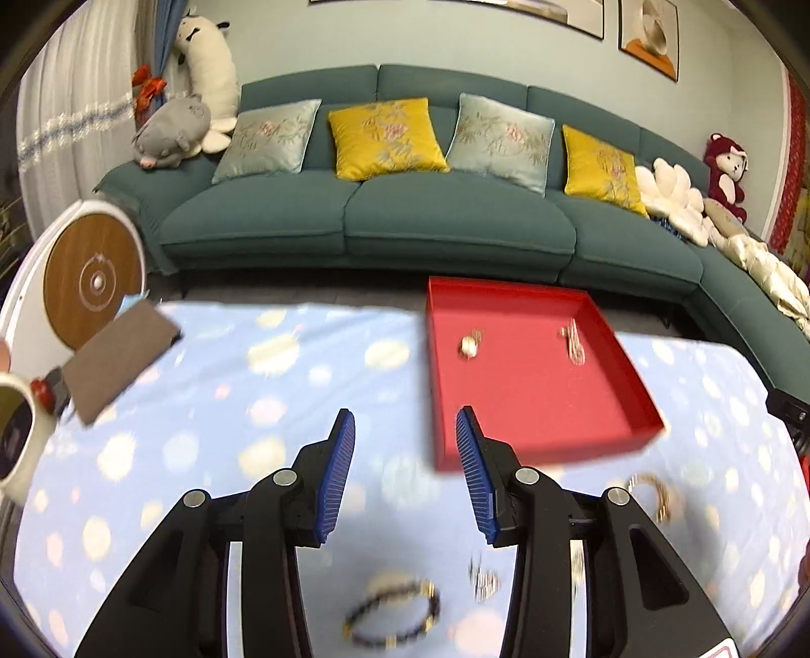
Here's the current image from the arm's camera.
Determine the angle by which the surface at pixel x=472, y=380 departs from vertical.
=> approx. 90 degrees
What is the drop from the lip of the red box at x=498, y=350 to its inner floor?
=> approx. 47 mm
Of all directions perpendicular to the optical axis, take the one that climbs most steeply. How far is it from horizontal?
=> approx. 49 degrees
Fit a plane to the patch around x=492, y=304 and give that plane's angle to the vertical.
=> approx. 7 degrees
